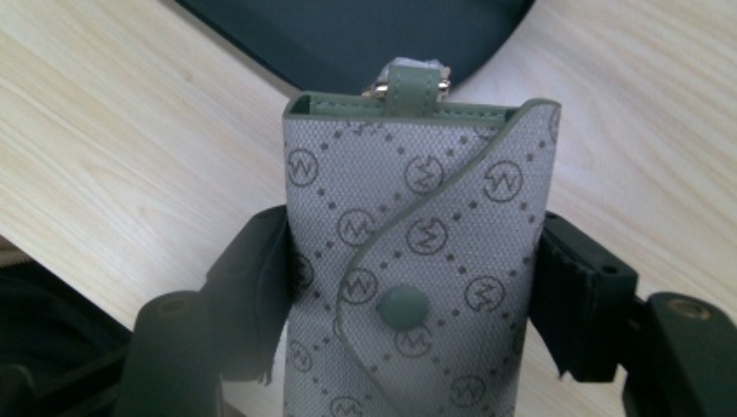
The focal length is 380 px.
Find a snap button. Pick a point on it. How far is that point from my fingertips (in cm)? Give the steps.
Where the fingertips would meet: at (397, 230), depth ≈ 11.2 cm
Snap button: at (402, 308), depth ≈ 8.0 cm
Ahead = object depth - fingertip depth = 8.0 - 11.2 = -3.2 cm
Right of the fingertips ≈ -0.2 cm
Down from the fingertips ≈ 1.5 cm
Straight-line distance = √(ahead² + right² + down²) = √((-3.2)² + (-0.2)² + 1.5²) = 3.5 cm
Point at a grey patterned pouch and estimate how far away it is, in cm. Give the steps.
Location: (418, 171)
Edge pixels: (294, 241), (536, 241)
Size in pixels = 536 - 294 = 242 px
Actual size ≈ 5.2 cm
Depth = focal length · actual size / size in pixels = 380 · 5.2 / 242 = 8.2 cm
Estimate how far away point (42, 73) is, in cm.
21.5
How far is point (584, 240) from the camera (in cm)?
8.0
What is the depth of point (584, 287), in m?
0.069
